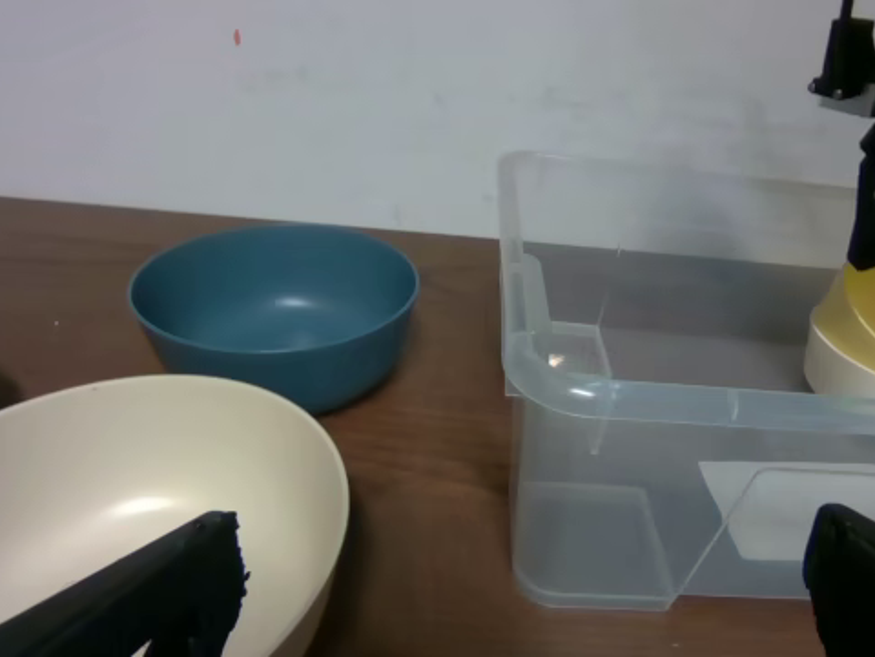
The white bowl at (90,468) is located 264 millimeters from the end effector's fingertips.
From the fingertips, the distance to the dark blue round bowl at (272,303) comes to 383 millimeters.
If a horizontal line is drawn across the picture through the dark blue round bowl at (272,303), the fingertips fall below it.
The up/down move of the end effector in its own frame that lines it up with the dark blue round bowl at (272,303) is 101 millimeters down.
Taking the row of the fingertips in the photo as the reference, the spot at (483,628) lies below it.
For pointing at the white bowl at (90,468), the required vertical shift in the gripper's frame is down.
